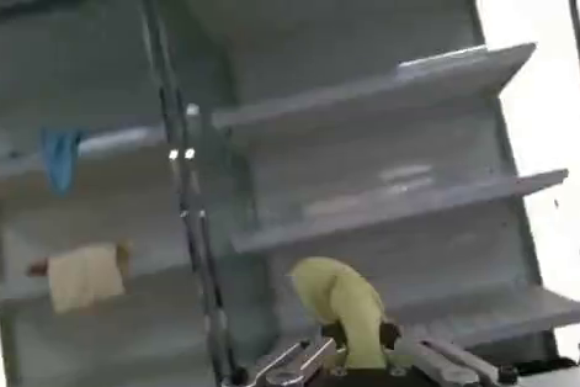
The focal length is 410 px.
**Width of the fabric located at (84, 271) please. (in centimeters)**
19.3

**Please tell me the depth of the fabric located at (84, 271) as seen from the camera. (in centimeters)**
107.2

